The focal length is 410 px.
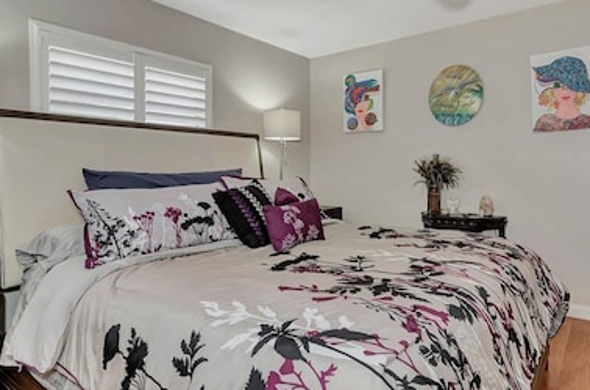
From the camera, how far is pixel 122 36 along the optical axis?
2.92 metres

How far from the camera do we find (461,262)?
6.00 feet

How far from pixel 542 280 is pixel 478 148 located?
1.73 metres

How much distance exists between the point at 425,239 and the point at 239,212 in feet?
3.51

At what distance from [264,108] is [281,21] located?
2.95ft

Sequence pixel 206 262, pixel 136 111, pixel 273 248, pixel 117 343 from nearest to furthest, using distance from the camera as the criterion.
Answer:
pixel 117 343
pixel 206 262
pixel 273 248
pixel 136 111

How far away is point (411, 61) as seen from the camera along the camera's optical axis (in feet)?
13.0

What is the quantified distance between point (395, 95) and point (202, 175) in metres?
2.24

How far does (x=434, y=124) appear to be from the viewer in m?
3.87

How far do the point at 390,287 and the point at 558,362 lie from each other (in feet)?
6.05

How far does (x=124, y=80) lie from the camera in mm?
2930

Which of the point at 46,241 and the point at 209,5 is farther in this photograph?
the point at 209,5

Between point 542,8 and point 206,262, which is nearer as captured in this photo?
point 206,262

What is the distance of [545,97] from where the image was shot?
3.28m

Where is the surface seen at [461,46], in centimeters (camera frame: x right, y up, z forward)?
(150, 135, 367)

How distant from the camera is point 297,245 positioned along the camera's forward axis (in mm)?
2269

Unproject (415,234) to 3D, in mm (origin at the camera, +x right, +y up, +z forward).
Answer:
(740, -236, 2556)

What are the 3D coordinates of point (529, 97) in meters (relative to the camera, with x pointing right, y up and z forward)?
(1.93, 0.81, 3.36)

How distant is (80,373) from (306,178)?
11.2 feet

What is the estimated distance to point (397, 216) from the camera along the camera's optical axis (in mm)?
4174

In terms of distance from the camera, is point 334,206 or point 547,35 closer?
point 547,35

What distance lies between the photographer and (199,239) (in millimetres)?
2216

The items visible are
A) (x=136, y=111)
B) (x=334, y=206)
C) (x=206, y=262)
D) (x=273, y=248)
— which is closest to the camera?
(x=206, y=262)
